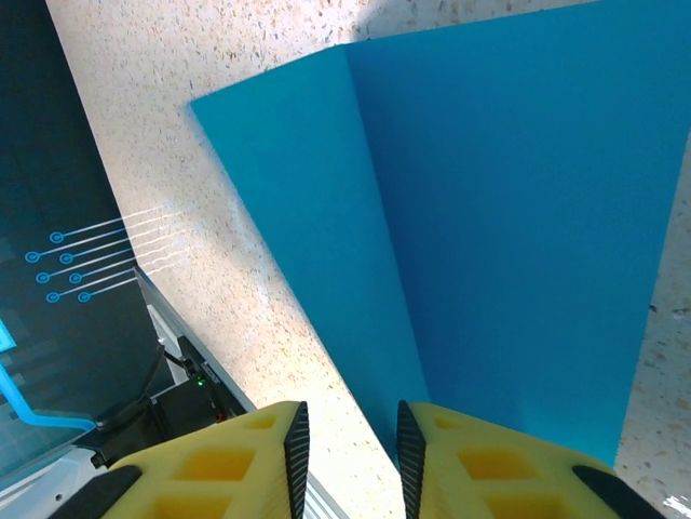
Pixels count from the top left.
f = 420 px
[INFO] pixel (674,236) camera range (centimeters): 8.8
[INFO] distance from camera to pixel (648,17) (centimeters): 7.7
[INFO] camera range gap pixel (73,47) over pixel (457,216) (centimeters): 33.5
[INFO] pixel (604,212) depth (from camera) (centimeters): 9.7
